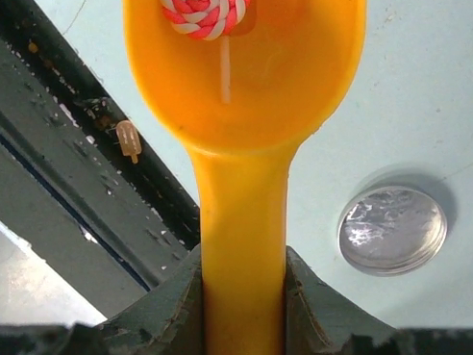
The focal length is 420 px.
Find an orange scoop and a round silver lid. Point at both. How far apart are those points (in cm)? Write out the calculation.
Orange scoop: pixel (297, 38), depth ≈ 9.7 cm
Round silver lid: pixel (393, 220), depth ≈ 33.8 cm
Difference across the image ≈ 12.1 cm
Depth difference = 33.8 - 9.7 = 24.1 cm
Straight-line distance = √(difference across the image² + depth difference²) = √(12.1² + 24.1²) = 27.0 cm
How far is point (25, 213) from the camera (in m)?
0.344
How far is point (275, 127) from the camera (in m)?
0.096
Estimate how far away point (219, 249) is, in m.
0.104
